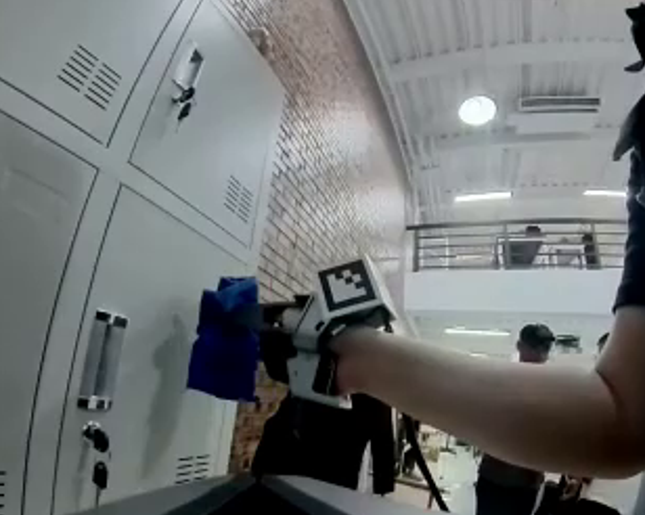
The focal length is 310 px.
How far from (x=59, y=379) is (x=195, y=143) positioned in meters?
0.369

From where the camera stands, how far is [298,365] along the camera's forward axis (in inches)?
13.05

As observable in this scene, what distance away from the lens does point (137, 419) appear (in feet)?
0.943

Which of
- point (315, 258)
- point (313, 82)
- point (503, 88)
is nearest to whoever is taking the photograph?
point (315, 258)

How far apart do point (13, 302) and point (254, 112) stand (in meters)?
0.550

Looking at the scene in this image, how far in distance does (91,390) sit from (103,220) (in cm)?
18.2

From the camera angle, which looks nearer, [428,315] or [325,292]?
[325,292]

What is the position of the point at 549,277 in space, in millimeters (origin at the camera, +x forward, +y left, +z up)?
(4227, -3241, -158)

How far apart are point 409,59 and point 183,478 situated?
5156mm

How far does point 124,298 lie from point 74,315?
2.50 inches

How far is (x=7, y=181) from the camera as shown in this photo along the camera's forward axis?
7.78 inches

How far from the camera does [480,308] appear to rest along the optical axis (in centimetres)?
446.5

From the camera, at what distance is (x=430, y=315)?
484.6 centimetres

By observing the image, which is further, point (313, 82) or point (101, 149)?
point (313, 82)

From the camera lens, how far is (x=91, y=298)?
0.864ft

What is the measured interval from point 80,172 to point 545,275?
207.45 inches

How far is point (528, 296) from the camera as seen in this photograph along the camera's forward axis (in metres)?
4.256

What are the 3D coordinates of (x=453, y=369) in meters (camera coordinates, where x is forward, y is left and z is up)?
(0.292, -0.130, -0.103)

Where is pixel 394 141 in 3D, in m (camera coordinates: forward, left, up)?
(5.106, -1.159, 1.845)

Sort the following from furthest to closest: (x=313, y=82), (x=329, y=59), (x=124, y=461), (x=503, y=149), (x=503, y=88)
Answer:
(x=503, y=149) → (x=503, y=88) → (x=329, y=59) → (x=313, y=82) → (x=124, y=461)

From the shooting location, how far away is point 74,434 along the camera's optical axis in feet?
0.705

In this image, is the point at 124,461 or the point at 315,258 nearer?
the point at 124,461

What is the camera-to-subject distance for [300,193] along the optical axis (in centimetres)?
183.0
